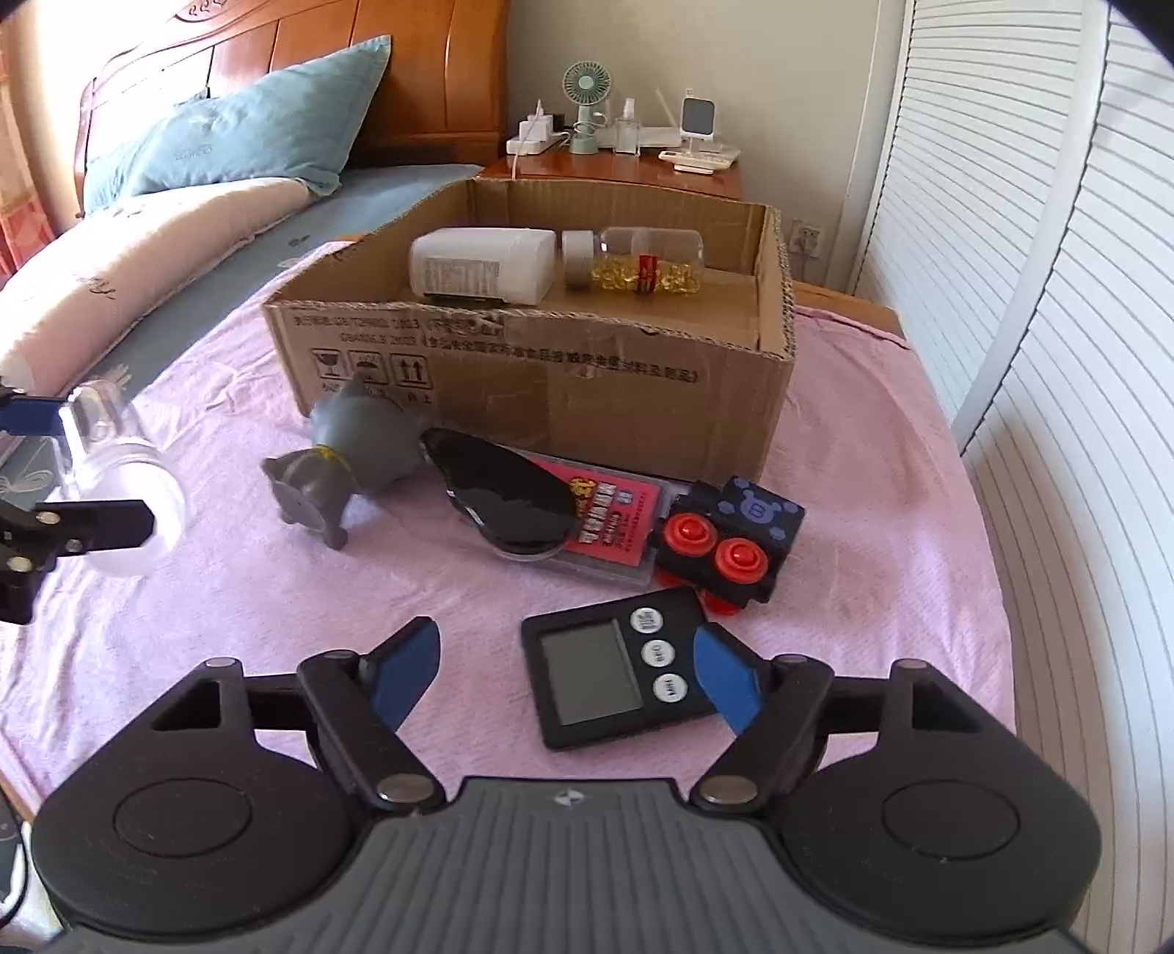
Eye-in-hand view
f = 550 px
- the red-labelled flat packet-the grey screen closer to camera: The grey screen
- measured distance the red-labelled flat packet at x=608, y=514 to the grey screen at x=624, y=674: 7 cm
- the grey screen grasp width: 3 cm
